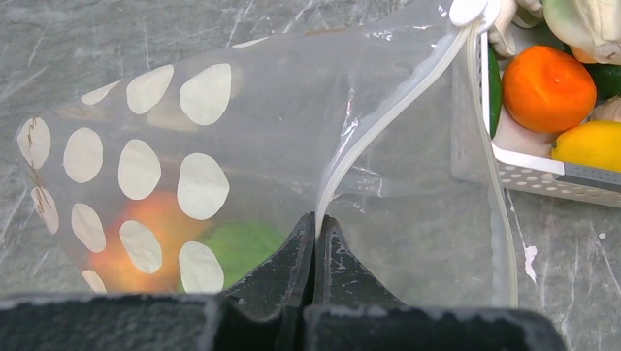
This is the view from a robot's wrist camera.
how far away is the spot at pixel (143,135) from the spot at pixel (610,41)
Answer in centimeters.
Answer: 34.5 centimeters.
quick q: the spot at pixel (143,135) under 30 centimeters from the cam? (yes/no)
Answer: Yes.
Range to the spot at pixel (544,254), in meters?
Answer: 0.363 meters.
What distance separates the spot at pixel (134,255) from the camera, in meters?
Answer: 0.224 meters.
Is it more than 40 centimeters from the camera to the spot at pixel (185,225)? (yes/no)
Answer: No.
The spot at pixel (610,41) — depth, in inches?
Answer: 12.3 inches.
